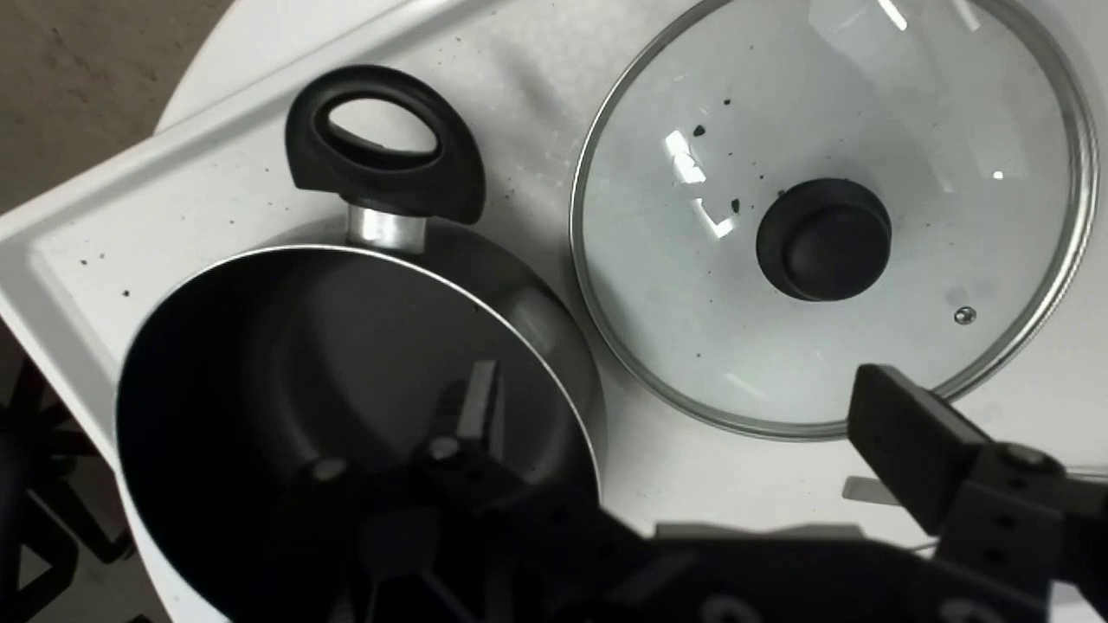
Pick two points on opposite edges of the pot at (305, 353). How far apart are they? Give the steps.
Actual span ≈ 22.7 cm
Edges: (117, 400), (523, 264)
Apparent span = √((523 - 117)² + (400 - 264)²) = 428 px
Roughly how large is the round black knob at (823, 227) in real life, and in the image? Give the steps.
Actual span ≈ 5.6 cm
Edges: (823, 179), (823, 300)
Apparent span = 300 - 179 = 121 px
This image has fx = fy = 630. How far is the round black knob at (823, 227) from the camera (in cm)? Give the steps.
Distance from the camera = focal length · actual span / apparent span = 630 · 5.6 / 121 = 29.2 cm
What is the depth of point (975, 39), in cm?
29.3
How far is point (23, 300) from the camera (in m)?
0.421
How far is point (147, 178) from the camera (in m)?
0.379
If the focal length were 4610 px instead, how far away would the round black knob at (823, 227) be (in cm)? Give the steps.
Distance from the camera = focal length · actual span / apparent span = 4610 · 5.6 / 121 = 213.4 cm
